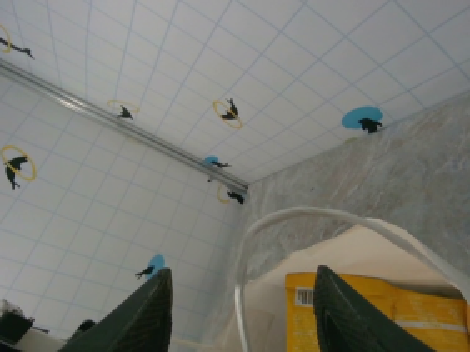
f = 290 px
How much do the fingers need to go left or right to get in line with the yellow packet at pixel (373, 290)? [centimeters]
right 10
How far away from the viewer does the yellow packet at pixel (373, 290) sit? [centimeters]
22
